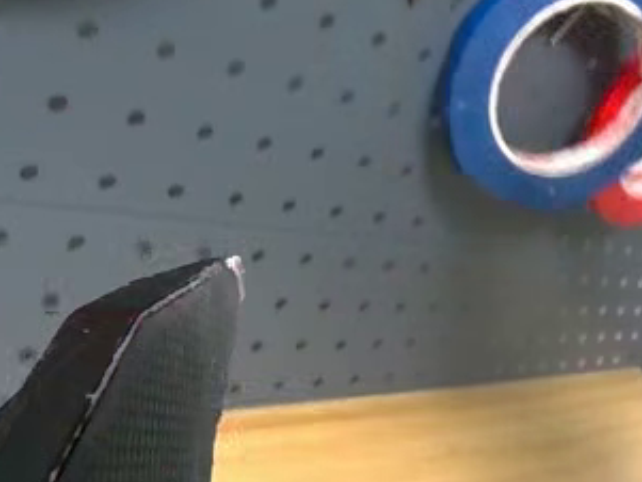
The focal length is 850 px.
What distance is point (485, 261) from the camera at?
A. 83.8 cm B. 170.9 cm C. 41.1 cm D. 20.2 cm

C.

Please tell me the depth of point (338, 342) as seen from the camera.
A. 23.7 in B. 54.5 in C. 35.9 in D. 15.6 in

D.

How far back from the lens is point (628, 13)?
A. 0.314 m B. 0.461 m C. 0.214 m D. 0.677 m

A.

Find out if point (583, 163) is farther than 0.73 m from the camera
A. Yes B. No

B.

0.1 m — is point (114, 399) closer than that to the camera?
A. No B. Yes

B.

